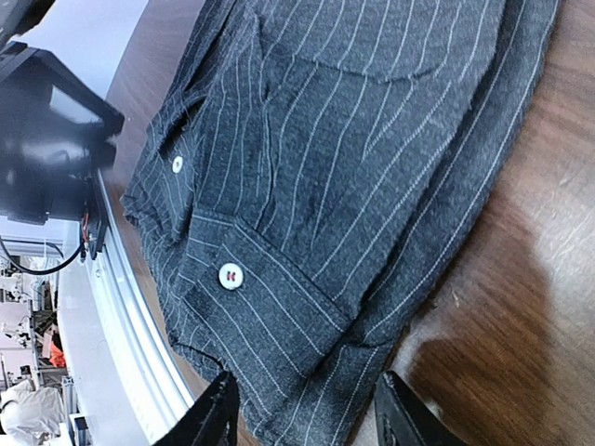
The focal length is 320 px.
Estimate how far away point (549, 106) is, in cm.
7.6
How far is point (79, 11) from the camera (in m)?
0.344
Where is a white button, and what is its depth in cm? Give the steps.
Pixel: (230, 273)
Edges: (231, 263), (231, 289)
Apparent span = 289 - 263 = 26 px
Physical span ≈ 1.1 cm
Distance from the camera = focal length × physical span / apparent span = 320 × 1.1 / 26 = 13.5 cm
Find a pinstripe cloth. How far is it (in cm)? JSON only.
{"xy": [341, 132], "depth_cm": 11.7}
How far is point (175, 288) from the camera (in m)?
0.153
